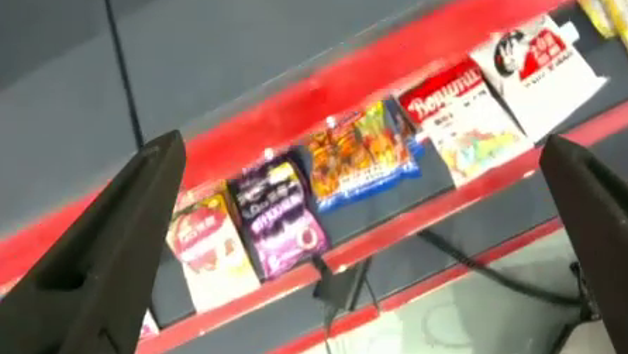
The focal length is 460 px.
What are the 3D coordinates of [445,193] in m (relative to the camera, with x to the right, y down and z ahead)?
(0.195, 0.026, 0.673)

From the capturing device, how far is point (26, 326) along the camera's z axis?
0.075 metres

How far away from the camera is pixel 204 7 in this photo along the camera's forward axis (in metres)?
0.375

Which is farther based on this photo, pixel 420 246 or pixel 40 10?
pixel 420 246

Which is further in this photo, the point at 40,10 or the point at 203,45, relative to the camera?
the point at 40,10

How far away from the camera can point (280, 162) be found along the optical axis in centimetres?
75.1

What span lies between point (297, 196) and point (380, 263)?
425mm

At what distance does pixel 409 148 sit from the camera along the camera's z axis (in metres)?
0.686

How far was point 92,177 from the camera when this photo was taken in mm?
349

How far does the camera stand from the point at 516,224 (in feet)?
3.282

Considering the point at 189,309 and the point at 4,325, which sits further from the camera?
the point at 189,309

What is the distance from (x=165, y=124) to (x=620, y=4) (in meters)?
0.678

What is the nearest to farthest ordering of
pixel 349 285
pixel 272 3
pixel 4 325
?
pixel 4 325 < pixel 272 3 < pixel 349 285

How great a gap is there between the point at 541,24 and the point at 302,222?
0.462 meters

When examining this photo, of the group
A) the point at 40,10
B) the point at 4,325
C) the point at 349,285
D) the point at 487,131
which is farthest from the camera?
the point at 349,285

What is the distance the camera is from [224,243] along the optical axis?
29.44 inches

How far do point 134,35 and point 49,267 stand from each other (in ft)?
1.148

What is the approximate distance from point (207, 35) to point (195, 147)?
93 millimetres

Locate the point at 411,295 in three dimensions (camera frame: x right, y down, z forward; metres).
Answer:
(0.225, 0.272, 1.048)

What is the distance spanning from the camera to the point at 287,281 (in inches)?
28.42

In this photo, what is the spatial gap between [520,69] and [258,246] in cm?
47.3

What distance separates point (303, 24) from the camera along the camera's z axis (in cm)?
33.4

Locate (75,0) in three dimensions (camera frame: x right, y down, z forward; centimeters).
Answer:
(-22.4, -16.6, 43.7)
